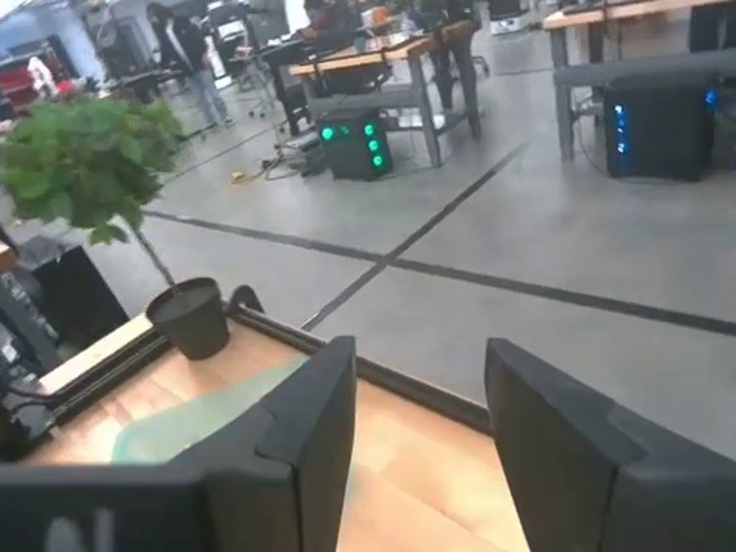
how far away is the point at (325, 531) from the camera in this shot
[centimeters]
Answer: 7.1 centimeters
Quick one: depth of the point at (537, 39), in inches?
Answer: 173.8 inches
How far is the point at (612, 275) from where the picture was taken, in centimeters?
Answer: 220.0 centimeters
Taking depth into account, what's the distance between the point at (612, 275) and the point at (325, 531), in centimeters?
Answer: 239.4 centimeters
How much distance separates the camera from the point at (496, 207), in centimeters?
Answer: 306.1 centimeters
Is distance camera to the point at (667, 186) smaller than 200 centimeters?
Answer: no
